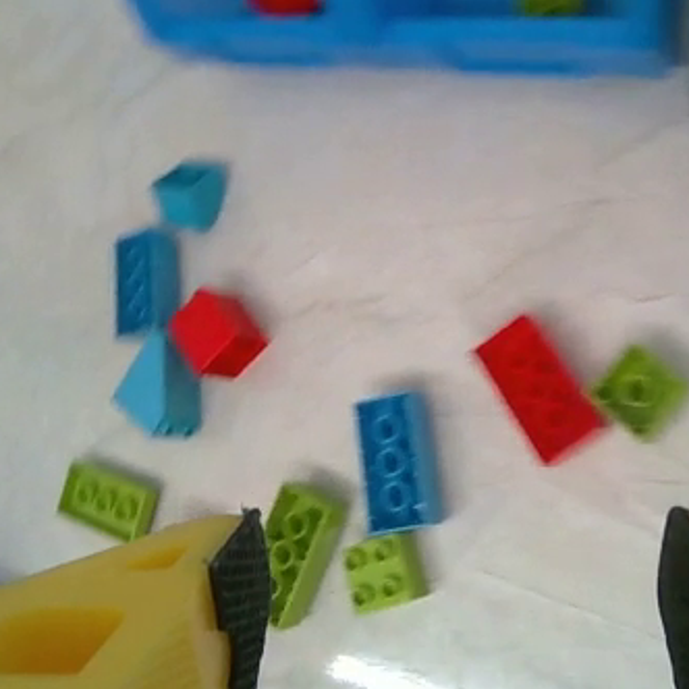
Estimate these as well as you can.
In this wrist photo, which way must the red block near <553, 411> be shifted sideways to sit at the horizontal centre? Answer in JSON. Answer: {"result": "left"}
If the fingertips moved straight toward the small blue brick near <397, 443> and could travel 20 centimeters, would they reach it? Answer in JSON. Answer: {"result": false}
The green brick near <387, 577> is where the red block near <553, 411> has to end up. Which way does it move, left or right? Answer in JSON. Answer: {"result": "left"}
Up or down: where is the red block near <553, 411> in the image relative to the green brick near <387, 577>? Answer in JSON. Answer: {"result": "up"}
Picture the gripper moving 40 centimeters forward the way it points: would its fingertips end up past the red block near <553, 411>? Answer in JSON. Answer: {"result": true}
In the direction the gripper is pointing, would moving 50 centimeters leave the fingertips short of the green brick near <387, 577>? Answer in JSON. Answer: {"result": false}
